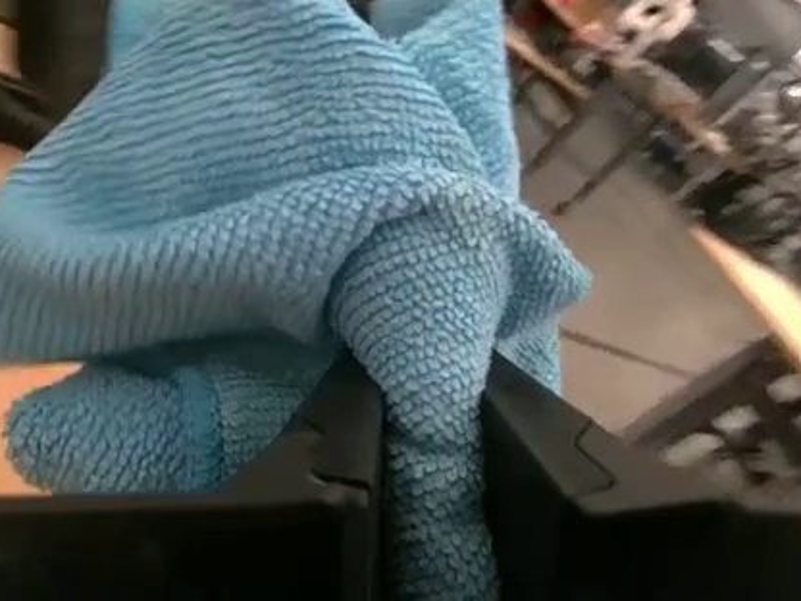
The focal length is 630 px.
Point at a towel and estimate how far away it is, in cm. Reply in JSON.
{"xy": [258, 216], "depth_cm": 10.0}
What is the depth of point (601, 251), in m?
3.927
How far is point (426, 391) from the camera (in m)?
0.087
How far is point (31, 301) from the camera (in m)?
0.103
